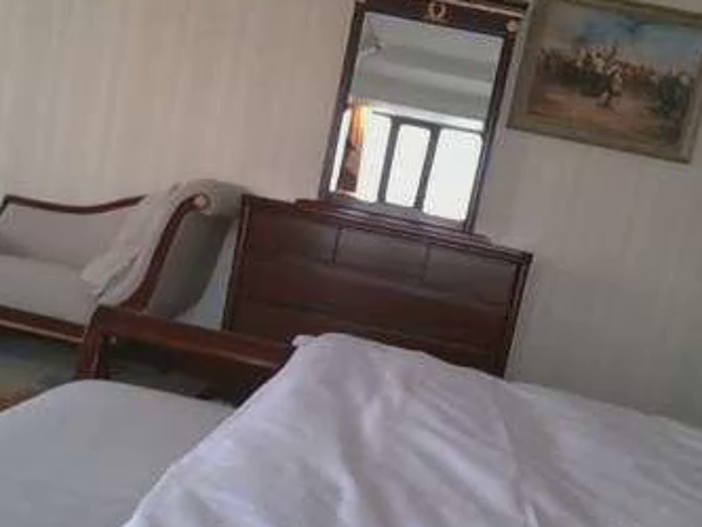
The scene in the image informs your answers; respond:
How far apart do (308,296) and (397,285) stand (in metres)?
0.352

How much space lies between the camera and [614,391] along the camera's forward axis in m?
3.650

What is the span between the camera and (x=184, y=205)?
306.6 cm

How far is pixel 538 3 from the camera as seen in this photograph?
361.8cm

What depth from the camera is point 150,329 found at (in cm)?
185.1

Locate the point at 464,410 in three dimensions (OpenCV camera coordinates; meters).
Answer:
(0.183, 0.235, 1.309)

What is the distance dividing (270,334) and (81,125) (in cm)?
135.1

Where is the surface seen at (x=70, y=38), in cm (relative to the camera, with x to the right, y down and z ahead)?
(-123.1, -97.7, 381.9)

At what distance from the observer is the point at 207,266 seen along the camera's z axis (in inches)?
135.41

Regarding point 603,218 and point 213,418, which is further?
point 603,218

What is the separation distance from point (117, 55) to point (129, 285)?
1.229m

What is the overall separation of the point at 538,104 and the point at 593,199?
47.0 cm

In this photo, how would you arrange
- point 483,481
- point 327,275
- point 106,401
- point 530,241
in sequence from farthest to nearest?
point 530,241, point 327,275, point 106,401, point 483,481

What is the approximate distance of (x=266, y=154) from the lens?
12.344ft

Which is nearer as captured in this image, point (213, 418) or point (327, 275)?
point (213, 418)

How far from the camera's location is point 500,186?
3.670 metres

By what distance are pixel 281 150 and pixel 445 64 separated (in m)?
0.799

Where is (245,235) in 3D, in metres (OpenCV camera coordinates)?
(-0.412, -0.105, 3.321)

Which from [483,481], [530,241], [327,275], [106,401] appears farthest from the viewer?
[530,241]

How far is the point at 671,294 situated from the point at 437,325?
1.131 metres

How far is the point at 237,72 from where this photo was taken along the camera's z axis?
376.2 centimetres

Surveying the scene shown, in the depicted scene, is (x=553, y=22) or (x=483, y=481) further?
(x=553, y=22)

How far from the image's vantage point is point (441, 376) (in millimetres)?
1578
